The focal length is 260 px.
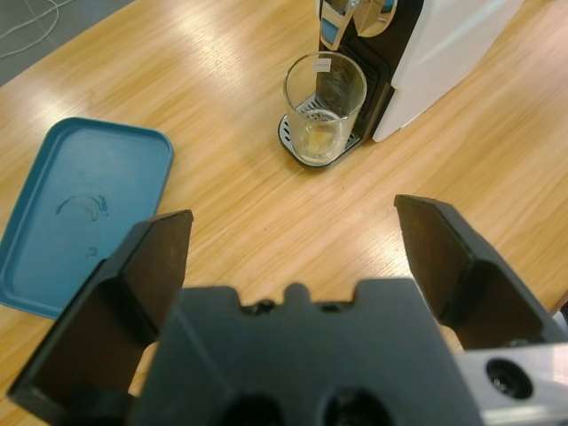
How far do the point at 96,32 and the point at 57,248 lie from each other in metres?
0.324

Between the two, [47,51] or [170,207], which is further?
[47,51]

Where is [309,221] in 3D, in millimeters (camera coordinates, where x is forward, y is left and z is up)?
(315, -23, 10)

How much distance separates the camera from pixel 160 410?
0.038 m

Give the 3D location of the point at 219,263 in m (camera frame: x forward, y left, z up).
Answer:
(0.305, 0.082, -0.038)

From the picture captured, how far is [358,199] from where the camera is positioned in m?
0.320

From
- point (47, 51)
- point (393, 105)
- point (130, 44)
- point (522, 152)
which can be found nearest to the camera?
point (393, 105)

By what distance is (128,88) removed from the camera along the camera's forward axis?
1.173ft

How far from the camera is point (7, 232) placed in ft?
1.000

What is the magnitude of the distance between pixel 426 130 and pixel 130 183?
38.0 centimetres

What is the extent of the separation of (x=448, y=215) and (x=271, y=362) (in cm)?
7.7

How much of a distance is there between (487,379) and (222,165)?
33.0cm

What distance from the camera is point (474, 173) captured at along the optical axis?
0.325 m

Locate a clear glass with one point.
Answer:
[325, 107]

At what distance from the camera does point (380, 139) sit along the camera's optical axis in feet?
1.062

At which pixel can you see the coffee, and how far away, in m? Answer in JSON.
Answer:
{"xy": [318, 142], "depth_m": 0.265}

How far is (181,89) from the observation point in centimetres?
35.6

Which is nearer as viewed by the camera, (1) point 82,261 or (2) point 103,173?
(1) point 82,261

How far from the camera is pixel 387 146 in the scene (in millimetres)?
335
